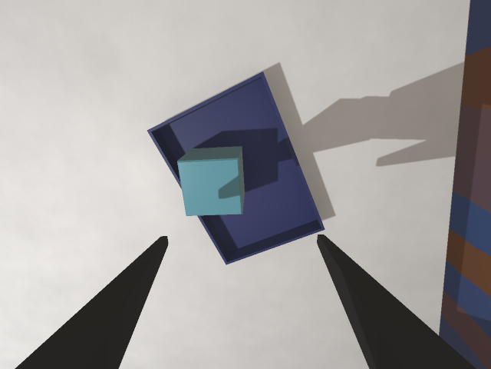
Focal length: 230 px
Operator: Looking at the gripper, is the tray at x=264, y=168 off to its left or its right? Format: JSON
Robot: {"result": "right"}
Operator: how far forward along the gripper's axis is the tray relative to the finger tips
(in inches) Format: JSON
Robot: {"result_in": 3}
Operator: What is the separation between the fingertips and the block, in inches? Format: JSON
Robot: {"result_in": 2}
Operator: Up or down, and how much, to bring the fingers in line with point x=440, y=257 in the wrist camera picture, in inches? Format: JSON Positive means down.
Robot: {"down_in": 3}
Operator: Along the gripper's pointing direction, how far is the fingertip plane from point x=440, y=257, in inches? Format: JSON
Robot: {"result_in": 3}
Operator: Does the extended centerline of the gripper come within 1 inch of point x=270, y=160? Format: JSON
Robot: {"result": false}
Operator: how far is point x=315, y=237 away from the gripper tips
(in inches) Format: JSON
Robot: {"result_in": 5}
